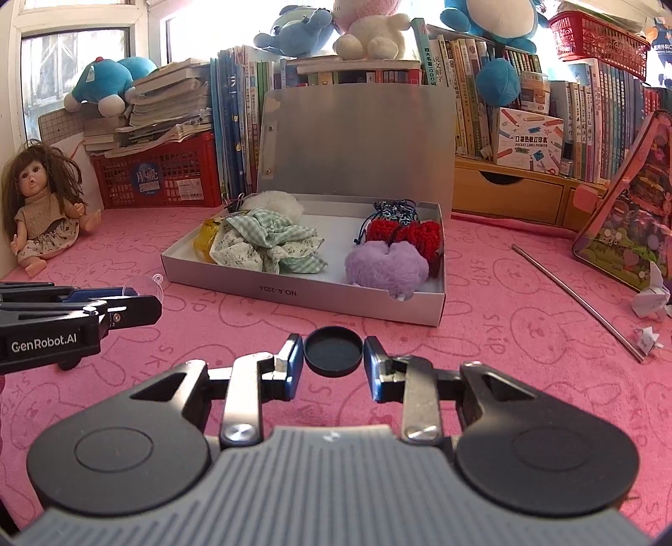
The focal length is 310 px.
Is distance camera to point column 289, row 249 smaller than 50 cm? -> yes
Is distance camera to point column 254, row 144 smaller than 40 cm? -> no
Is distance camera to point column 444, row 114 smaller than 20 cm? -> no
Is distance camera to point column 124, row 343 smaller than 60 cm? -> yes
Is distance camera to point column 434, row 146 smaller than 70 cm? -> yes
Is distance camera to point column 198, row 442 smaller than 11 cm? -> yes
